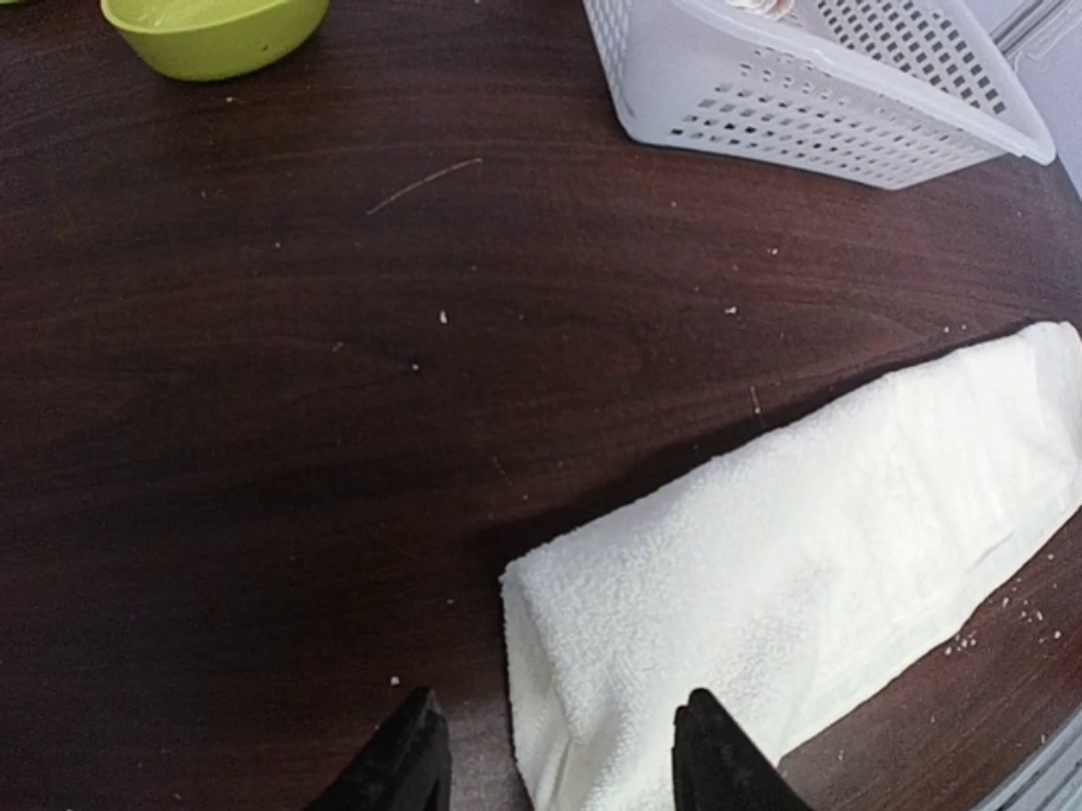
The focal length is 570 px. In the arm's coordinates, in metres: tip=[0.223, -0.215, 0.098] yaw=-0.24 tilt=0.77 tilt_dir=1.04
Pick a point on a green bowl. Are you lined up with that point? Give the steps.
Green bowl: at (193, 41)
Spot straight below the gripper: (487, 662)
Offset right in the picture ≈ -0.139 m
Offset up in the picture ≈ 0.209 m
Picture right, in the arm's axes = (cos(yaw), sin(yaw)) = (cos(-0.24), sin(-0.24)) = (0.971, -0.238)
Picture up, in the arm's axes = (-sin(yaw), cos(yaw)) = (0.238, 0.971)
Move = offset right × picture right + offset up × picture up = -0.139 × (0.971, -0.238) + 0.209 × (0.238, 0.971) = (-0.085, 0.236) m
New position = tip + move = (0.223, -0.215) + (-0.085, 0.236) = (0.138, 0.021) m
Distance to move = √((-0.085)² + 0.236²) = 0.251 m
Lined up (within 0.02 m)? 0.251 ≥ 0.02, so no
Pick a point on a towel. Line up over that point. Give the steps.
Towel: at (783, 578)
Spot straight below the gripper: (487, 662)
Offset right in the picture ≈ 0.103 m
Offset up in the picture ≈ 0.026 m
Picture right, in the arm's axes = (cos(yaw), sin(yaw)) = (cos(-0.24), sin(-0.24)) = (0.971, -0.238)
Picture up, in the arm's axes = (-sin(yaw), cos(yaw)) = (0.238, 0.971)
Move = offset right × picture right + offset up × picture up = 0.103 × (0.971, -0.238) + 0.026 × (0.238, 0.971) = (0.106, 0.001) m
New position = tip + move = (0.223, -0.215) + (0.106, 0.001) = (0.329, -0.214) m
Distance to move = √(0.106² + 0.001²) = 0.106 m
Lined up before moving (within 0.02 m)? 0.106 ≥ 0.02, so no
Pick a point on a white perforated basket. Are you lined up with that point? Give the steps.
White perforated basket: at (888, 93)
Spot straight below the gripper: (487, 662)
Offset right in the picture ≈ 0.114 m
Offset up in the picture ≈ 0.182 m
Picture right, in the arm's axes = (cos(yaw), sin(yaw)) = (cos(-0.24), sin(-0.24)) = (0.971, -0.238)
Picture up, in the arm's axes = (-sin(yaw), cos(yaw)) = (0.238, 0.971)
Move = offset right × picture right + offset up × picture up = 0.114 × (0.971, -0.238) + 0.182 × (0.238, 0.971) = (0.154, 0.150) m
New position = tip + move = (0.223, -0.215) + (0.154, 0.150) = (0.377, -0.065) m
Distance to move = √(0.154² + 0.150²) = 0.215 m
Lined up (within 0.02 m)? 0.215 ≥ 0.02, so no
